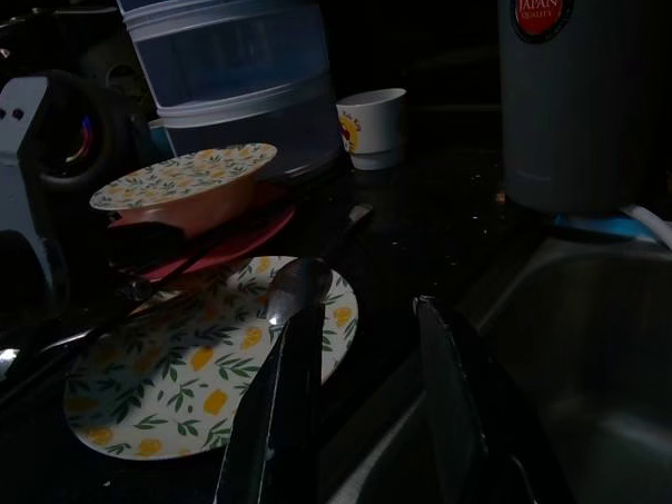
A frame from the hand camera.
Q1. Which is farther away in this picture, the point at (36, 100) or the point at (525, 73)?
A1. Of the point at (36, 100) and the point at (525, 73), the more distant from the viewpoint is the point at (525, 73).

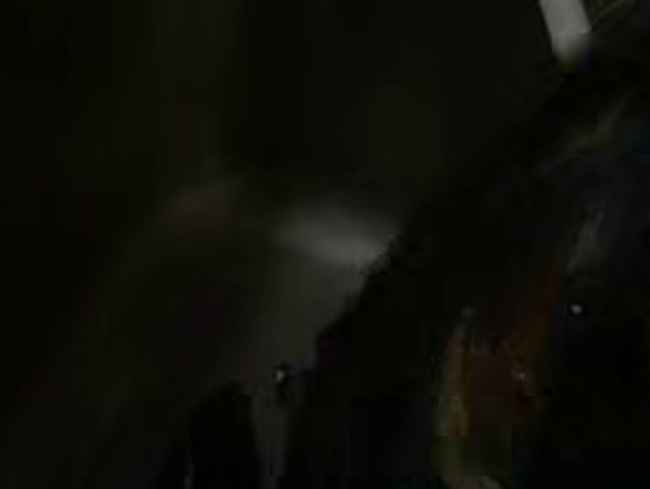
Q2. Which is farther away in this picture, the point at (192, 245) or the point at (36, 339)?
A2. Of the point at (192, 245) and the point at (36, 339), the more distant from the viewpoint is the point at (192, 245).

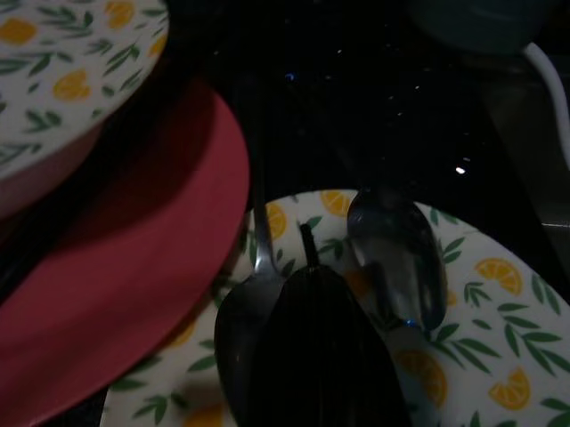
Q3. Which is farther away in this picture, the point at (181, 161) or the point at (459, 30)?
A3. Of the point at (181, 161) and the point at (459, 30), the more distant from the viewpoint is the point at (459, 30).

